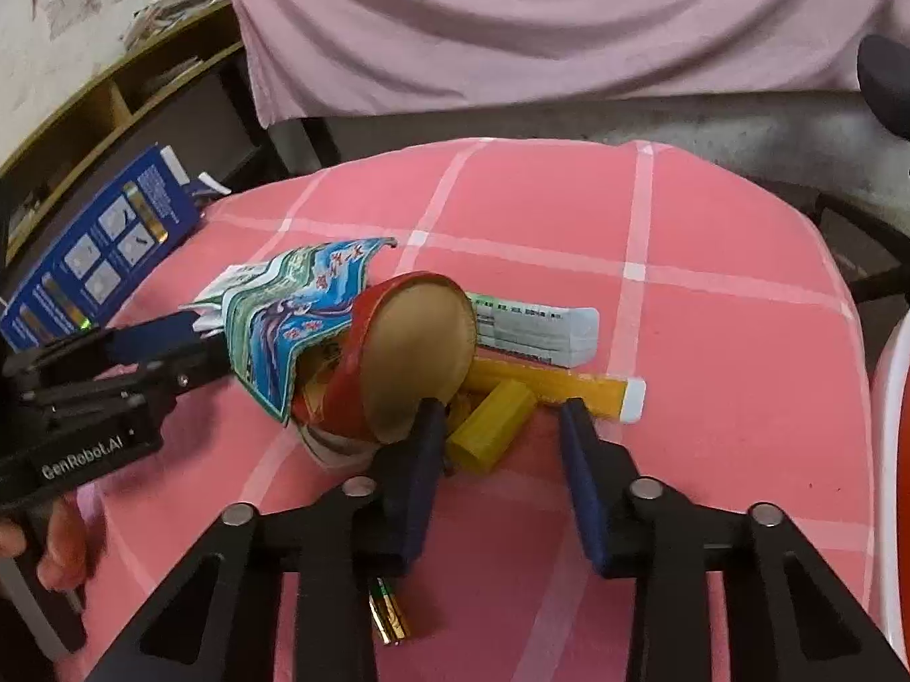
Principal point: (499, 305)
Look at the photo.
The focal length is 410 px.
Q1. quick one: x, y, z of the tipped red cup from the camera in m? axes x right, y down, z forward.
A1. (-0.024, 0.015, 0.109)

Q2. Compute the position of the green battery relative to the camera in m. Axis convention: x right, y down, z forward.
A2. (-0.029, 0.085, 0.083)

